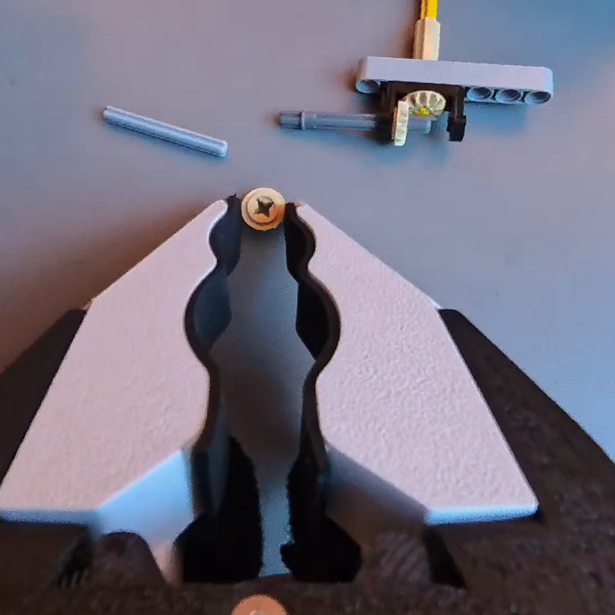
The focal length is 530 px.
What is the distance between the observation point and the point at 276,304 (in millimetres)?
149

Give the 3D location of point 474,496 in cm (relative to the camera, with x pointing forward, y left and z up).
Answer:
(6.9, -2.0, -2.3)

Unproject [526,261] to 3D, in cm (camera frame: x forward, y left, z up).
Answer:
(15.4, -6.0, 1.4)

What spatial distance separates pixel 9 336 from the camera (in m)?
0.145

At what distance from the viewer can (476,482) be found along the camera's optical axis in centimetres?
7.1

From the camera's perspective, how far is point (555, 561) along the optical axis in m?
0.064

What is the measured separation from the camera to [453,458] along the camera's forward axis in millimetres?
73

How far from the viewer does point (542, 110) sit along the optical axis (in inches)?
6.37

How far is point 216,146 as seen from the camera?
5.98 inches

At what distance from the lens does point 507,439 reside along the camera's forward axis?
76 mm

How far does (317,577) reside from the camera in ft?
0.456

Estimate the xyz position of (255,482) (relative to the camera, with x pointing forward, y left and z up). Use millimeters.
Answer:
(142, 15, -44)
